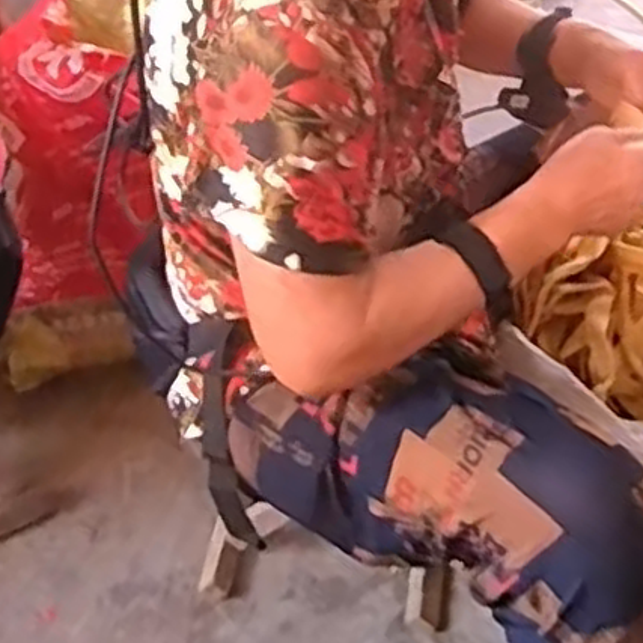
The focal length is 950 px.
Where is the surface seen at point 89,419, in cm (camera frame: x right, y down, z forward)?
(-29.5, 12.2, 122.5)

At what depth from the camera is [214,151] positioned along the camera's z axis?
2.014 ft

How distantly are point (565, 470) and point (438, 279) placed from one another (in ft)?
0.472

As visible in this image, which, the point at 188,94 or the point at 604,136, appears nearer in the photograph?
the point at 188,94

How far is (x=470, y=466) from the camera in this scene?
639mm

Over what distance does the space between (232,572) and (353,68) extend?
0.639 metres

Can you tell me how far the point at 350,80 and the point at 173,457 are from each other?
0.683 meters

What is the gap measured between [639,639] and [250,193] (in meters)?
0.362

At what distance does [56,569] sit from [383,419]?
0.542m

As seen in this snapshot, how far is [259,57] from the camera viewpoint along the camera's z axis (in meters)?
0.564

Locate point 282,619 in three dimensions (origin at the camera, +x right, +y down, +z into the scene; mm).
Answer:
(-43, 305, 1048)

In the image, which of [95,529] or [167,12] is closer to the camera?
[167,12]

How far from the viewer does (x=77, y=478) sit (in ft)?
3.829

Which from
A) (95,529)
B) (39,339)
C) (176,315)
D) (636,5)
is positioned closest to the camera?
(176,315)

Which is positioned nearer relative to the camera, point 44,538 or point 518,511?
point 518,511

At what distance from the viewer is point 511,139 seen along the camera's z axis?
39.78 inches

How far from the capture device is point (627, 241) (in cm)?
92.2

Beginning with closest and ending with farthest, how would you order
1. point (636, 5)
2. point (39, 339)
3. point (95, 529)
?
point (95, 529) → point (39, 339) → point (636, 5)

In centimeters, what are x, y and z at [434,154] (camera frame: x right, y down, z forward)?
(8.9, -13.2, 74.4)

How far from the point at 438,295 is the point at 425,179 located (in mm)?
123

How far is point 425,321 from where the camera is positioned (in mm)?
661

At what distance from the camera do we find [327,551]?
1114mm

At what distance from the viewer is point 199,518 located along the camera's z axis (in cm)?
109.9
